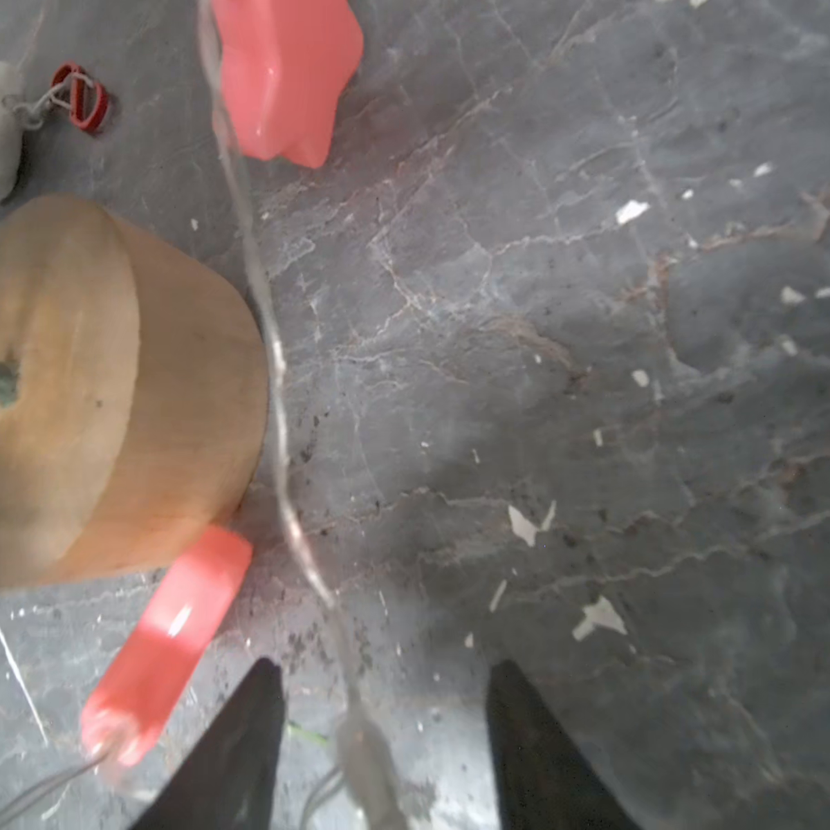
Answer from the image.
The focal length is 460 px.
> Distance of the pink star from the gripper fingertips?
A. 3.5 inches B. 6.0 inches
B.
